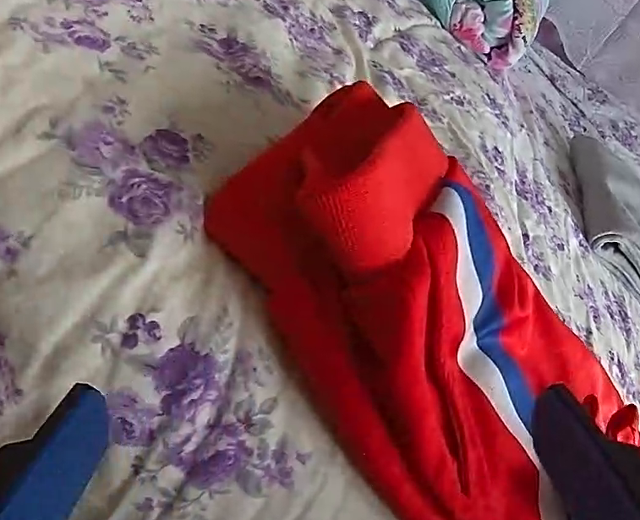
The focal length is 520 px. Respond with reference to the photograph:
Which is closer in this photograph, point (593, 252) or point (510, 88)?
point (593, 252)

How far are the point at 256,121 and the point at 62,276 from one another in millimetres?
111

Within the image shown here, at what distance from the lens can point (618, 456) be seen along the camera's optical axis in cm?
8.0

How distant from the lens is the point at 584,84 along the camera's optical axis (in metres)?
0.851

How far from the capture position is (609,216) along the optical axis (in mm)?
513

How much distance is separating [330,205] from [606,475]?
103 millimetres

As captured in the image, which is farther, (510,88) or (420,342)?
(510,88)

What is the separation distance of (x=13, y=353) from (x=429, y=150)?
169 mm

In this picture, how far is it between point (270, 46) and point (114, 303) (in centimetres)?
18.6

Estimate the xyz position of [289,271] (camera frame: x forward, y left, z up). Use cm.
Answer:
(16.4, 1.0, -0.4)

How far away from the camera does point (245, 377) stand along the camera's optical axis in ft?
0.502

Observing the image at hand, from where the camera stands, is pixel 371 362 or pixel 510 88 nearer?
pixel 371 362

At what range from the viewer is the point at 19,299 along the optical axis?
0.407 feet

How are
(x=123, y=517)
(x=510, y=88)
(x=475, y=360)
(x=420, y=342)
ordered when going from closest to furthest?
1. (x=123, y=517)
2. (x=420, y=342)
3. (x=475, y=360)
4. (x=510, y=88)

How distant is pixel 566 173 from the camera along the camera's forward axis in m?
0.597

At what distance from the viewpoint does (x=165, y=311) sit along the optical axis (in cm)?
14.5

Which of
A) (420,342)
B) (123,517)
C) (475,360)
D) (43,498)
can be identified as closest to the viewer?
(43,498)

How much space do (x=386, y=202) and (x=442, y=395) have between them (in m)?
0.074

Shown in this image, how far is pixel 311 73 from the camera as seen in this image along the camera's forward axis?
11.07 inches

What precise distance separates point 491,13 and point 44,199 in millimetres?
552

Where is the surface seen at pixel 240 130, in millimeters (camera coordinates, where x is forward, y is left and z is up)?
(202, 32, 51)

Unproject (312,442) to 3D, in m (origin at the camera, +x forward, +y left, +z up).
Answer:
(0.158, 0.002, -0.058)

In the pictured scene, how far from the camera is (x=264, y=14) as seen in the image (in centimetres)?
28.6
